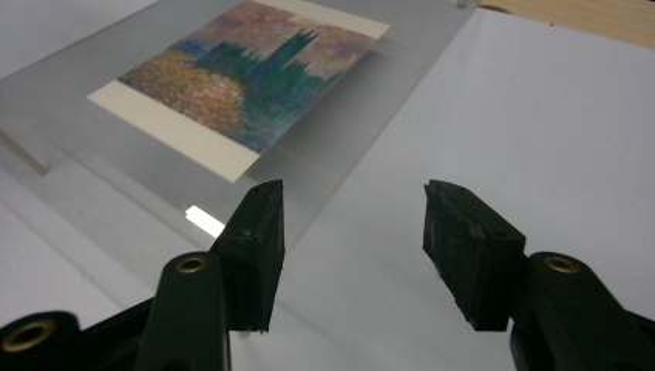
the depth at point (600,195)?
1) 7.2 cm
2) 12.1 cm
3) 20.3 cm
3
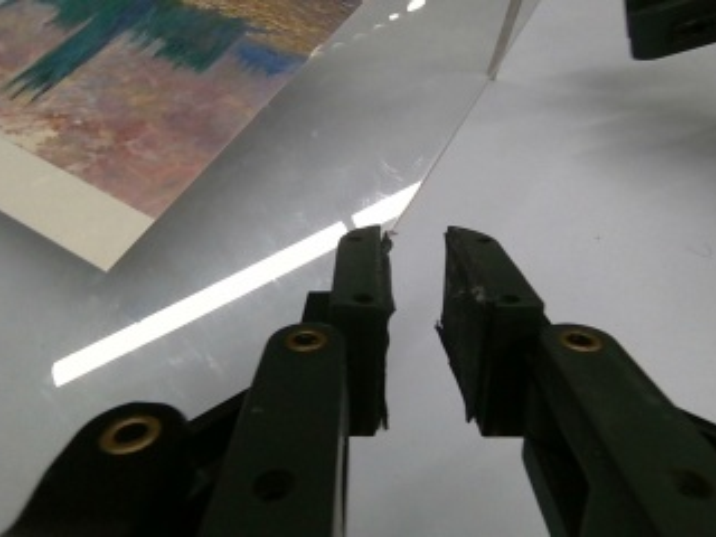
the depth at point (77,218)?
1) 16.1 cm
2) 11.1 cm
1
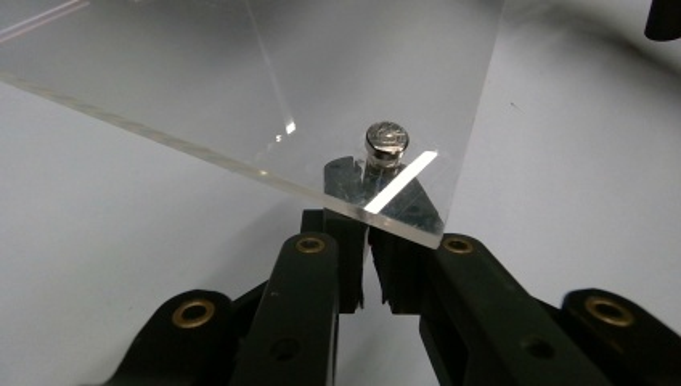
the depth at point (256,192)?
1) 6.9 cm
2) 13.0 cm
2
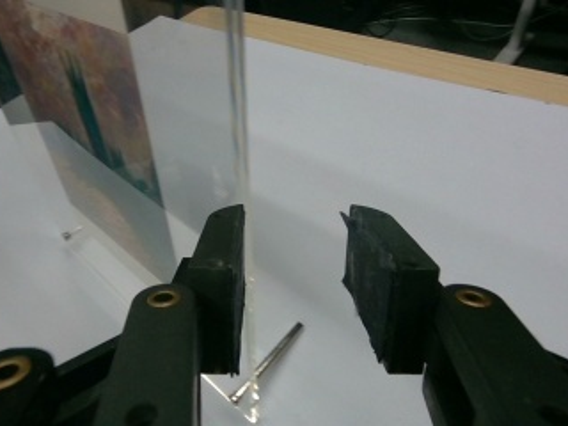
the depth at point (398,400)?
1) 46.0 cm
2) 23.9 cm
3) 88.6 cm
2
